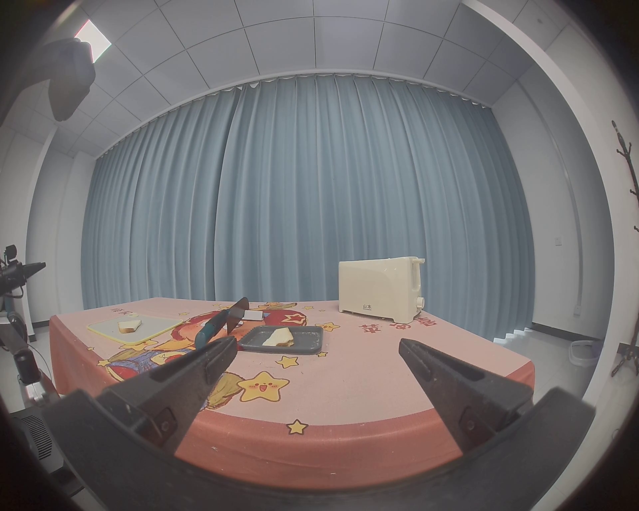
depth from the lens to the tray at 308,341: 32 cm
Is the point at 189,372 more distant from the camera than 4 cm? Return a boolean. True
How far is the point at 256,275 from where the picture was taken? 125 cm
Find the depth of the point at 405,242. 120 cm
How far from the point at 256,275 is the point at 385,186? 118 cm
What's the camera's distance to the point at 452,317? 114 cm
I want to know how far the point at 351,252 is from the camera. 118 cm
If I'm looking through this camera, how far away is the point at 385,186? 122 cm
